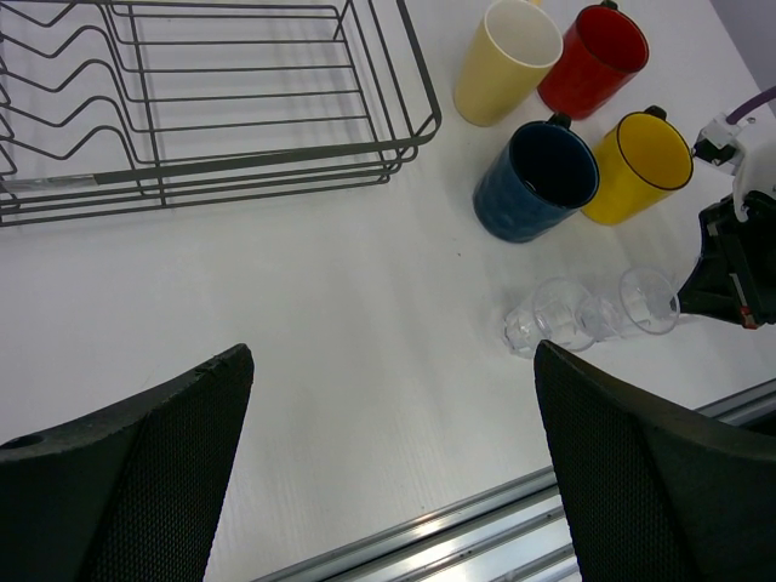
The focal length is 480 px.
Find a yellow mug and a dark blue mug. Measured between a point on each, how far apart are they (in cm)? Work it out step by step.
Yellow mug: pixel (643, 157), depth ~ 50.3 cm
Dark blue mug: pixel (542, 178), depth ~ 47.5 cm
Difference across the image ~ 12.1 cm
Depth difference = 50.3 - 47.5 = 2.8 cm
Total distance = sqrt(difference across the image**2 + depth difference**2) = sqrt(12.1**2 + 2.8**2) = 12.4 cm
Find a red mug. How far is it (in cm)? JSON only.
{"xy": [604, 45], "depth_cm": 53.1}
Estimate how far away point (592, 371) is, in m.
0.113
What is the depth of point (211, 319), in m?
0.374
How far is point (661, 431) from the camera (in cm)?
7.8
